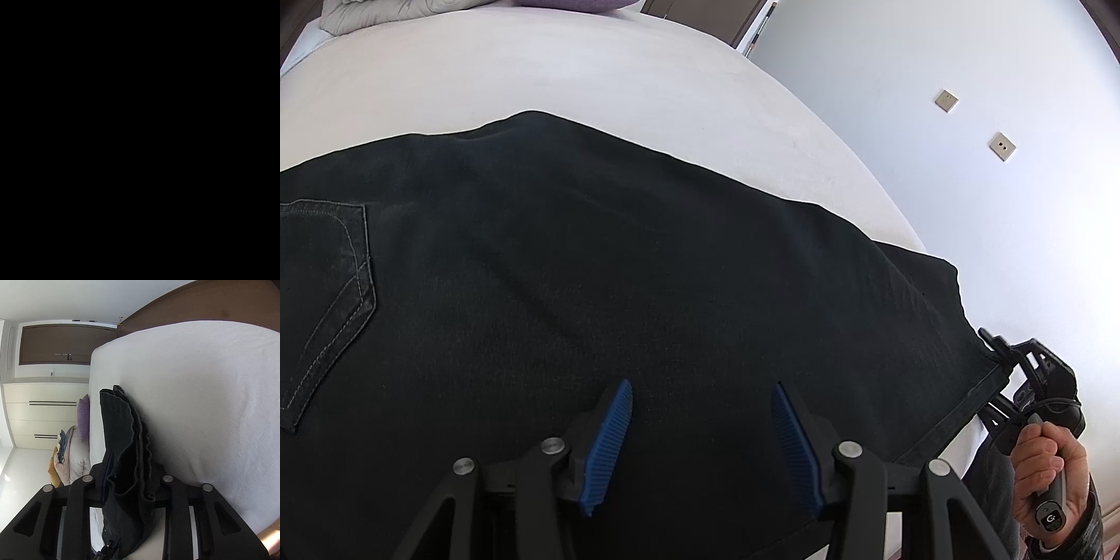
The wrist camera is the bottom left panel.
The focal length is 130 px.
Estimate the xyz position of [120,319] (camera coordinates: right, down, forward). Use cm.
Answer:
(-35.4, -205.0, 216.6)

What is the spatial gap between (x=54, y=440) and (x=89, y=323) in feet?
9.105

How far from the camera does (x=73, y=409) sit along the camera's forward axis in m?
2.504

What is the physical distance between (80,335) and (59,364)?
79.7cm

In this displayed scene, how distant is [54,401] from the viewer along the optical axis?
7.419 ft

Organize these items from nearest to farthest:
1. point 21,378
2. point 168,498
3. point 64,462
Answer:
point 168,498, point 64,462, point 21,378

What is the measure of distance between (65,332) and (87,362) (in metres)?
0.906

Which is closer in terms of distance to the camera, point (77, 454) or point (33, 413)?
point (77, 454)

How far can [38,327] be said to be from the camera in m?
1.732

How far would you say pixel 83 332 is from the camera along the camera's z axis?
226.6 centimetres

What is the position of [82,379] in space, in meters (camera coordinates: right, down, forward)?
(-1.163, -0.823, 2.466)

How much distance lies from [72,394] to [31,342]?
5.364ft

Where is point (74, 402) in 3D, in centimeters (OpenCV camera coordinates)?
(-129.6, -35.9, 245.7)

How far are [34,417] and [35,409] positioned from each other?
206 mm

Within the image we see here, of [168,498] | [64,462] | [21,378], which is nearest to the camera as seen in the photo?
[168,498]

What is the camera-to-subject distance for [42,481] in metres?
1.799

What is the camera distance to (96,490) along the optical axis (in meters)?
0.077

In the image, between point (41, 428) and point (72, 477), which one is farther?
point (41, 428)

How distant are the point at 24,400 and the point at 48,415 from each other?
66.1 cm

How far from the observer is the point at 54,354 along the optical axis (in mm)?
2224

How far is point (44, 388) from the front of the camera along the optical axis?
205.6 cm

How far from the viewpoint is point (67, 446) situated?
1.298 meters
